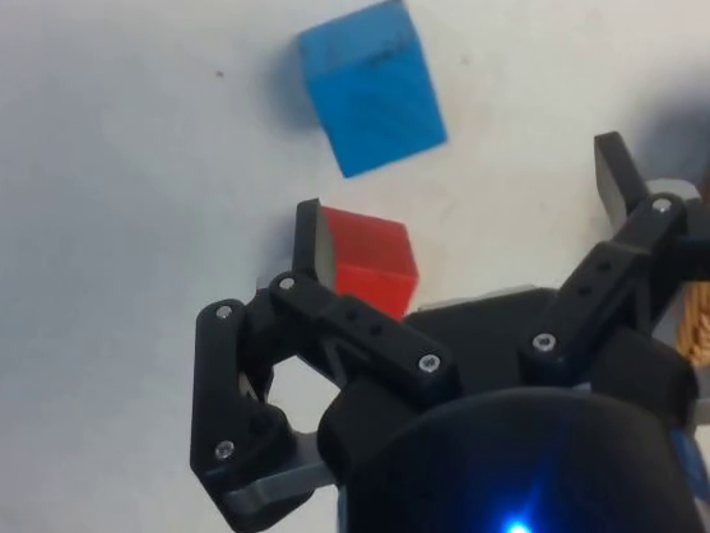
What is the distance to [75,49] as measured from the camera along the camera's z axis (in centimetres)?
34.8

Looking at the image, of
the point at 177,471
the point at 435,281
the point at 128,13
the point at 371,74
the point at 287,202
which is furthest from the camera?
the point at 177,471

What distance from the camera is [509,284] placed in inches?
17.75

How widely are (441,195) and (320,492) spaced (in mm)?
252

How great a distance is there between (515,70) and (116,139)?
7.62 inches

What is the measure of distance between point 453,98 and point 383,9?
0.060 m

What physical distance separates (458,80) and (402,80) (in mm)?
65

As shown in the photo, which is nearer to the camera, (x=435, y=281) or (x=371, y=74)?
(x=371, y=74)

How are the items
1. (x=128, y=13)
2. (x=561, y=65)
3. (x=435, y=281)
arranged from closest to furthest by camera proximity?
1. (x=128, y=13)
2. (x=561, y=65)
3. (x=435, y=281)

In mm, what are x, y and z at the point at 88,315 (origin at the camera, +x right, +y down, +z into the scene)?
(-150, 28, 436)

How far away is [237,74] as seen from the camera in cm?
36.2

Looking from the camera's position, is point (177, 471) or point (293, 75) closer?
point (293, 75)

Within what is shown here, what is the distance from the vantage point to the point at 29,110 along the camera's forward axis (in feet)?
1.191

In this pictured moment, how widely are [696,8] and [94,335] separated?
354mm

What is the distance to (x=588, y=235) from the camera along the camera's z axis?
1.428 ft

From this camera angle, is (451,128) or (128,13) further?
(451,128)

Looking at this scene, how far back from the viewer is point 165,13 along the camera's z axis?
0.343 m

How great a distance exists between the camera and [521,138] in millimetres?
395

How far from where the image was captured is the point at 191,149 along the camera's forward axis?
1.254 ft

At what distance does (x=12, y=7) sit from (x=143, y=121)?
0.071 metres

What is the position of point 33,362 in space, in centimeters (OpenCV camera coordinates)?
(-18.7, 5.6, 45.2)

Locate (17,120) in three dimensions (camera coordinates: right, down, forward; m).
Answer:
(-0.157, -0.068, 0.365)

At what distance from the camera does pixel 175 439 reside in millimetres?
501
